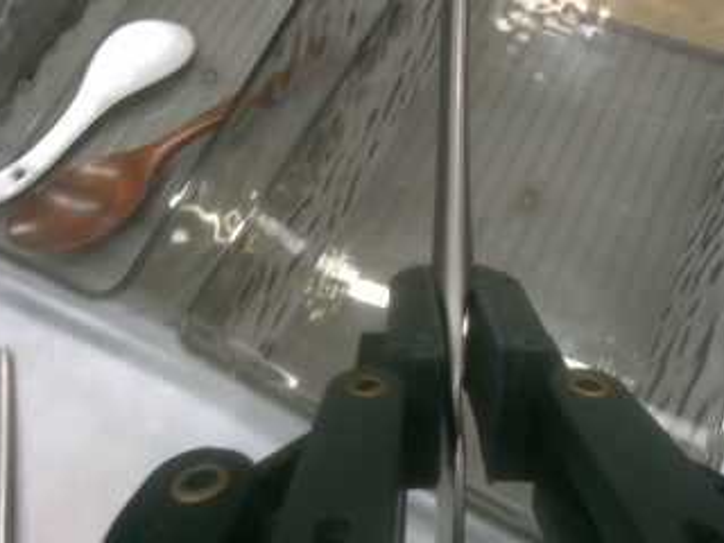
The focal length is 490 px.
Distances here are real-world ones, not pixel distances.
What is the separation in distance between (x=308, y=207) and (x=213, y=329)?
6.1 centimetres

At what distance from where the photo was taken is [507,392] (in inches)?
2.83

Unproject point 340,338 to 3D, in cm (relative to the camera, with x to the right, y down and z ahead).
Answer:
(-0.9, 3.0, 22.2)

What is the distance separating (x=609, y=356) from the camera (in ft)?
0.669

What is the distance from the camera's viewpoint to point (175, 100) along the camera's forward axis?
0.274 meters

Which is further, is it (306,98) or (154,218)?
(154,218)

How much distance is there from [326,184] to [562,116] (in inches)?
5.21

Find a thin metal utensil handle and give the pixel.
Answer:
(451,136)

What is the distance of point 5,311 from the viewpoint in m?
0.249

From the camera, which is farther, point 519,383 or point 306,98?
point 306,98

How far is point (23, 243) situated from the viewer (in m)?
0.231

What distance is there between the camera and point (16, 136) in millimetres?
279

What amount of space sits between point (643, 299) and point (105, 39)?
0.319m

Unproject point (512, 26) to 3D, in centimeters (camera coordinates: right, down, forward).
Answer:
(8.4, -13.6, 26.5)

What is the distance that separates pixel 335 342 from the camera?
22.2 cm

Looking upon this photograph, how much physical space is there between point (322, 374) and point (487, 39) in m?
0.199

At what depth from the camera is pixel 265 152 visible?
0.207 m

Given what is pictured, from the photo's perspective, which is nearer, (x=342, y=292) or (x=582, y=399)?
(x=582, y=399)
